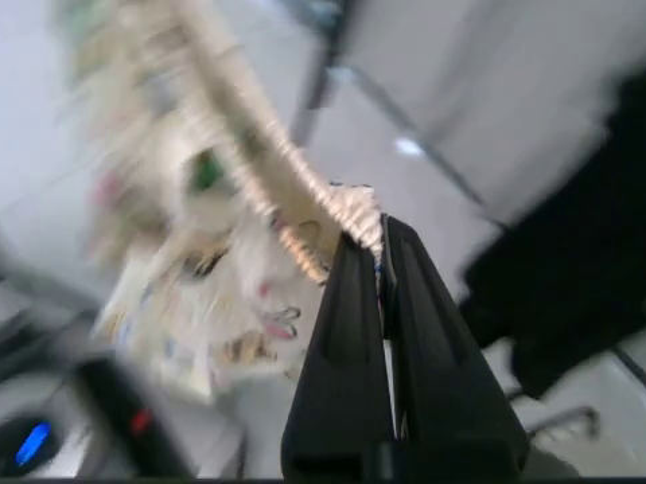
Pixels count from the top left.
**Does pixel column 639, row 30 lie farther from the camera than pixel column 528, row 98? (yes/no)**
No.

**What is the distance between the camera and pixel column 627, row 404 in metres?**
1.30 m.

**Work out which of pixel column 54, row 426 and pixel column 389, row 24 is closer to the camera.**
Pixel column 54, row 426.

